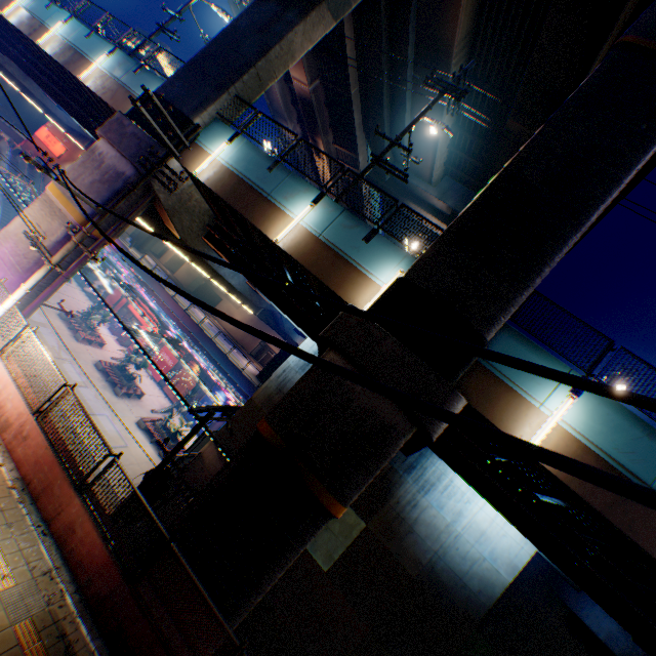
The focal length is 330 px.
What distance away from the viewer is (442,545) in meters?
15.7

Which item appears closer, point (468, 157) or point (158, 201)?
point (158, 201)

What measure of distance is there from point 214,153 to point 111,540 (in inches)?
532

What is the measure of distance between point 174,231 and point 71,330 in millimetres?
21435

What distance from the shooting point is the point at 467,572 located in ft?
49.9

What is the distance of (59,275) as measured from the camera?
530 inches

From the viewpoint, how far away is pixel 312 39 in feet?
49.0

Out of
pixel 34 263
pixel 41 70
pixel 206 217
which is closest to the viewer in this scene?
pixel 34 263

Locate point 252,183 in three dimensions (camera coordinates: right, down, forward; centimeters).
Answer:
(-292, -558, 1272)

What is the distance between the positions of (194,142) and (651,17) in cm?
1674

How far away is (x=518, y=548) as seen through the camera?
15125 mm

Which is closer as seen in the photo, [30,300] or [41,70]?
[30,300]

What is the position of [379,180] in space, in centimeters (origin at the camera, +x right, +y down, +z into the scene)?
(475, -1349, 3008)

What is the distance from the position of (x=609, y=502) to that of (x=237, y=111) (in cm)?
1877

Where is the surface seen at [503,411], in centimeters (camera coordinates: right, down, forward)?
(477, 227, 890)

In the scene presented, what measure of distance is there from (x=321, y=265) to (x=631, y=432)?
9.61m

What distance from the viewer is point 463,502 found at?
1602 cm

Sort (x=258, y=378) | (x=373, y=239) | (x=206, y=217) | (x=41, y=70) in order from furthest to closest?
(x=258, y=378), (x=41, y=70), (x=206, y=217), (x=373, y=239)

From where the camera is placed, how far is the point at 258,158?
42.7ft

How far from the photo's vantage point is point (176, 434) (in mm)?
25875

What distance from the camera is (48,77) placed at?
23.3 metres

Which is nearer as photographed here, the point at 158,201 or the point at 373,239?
the point at 373,239

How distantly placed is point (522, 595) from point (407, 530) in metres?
6.68
